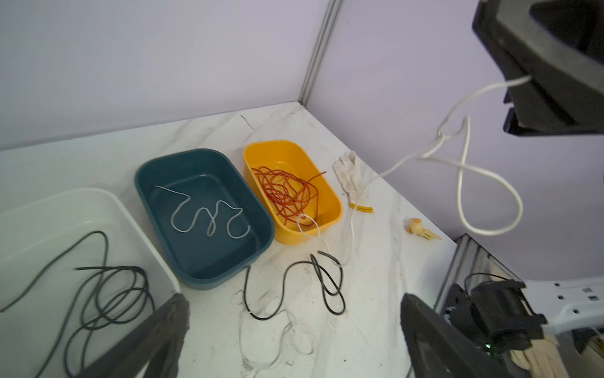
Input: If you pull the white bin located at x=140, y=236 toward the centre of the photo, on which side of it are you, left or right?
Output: right
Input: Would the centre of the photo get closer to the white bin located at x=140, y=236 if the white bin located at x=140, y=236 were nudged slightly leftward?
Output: no
